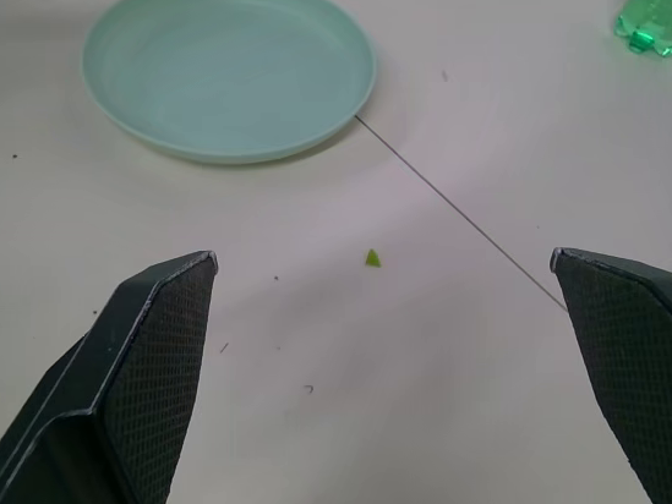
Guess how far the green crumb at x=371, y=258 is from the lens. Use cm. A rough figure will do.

28 cm

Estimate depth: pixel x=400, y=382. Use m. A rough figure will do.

0.24 m

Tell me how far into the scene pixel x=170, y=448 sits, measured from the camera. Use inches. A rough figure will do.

3 in

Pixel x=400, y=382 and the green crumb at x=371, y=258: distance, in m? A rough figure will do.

0.07 m

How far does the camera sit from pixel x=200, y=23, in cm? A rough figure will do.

37 cm

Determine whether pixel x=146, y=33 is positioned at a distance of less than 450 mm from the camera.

yes

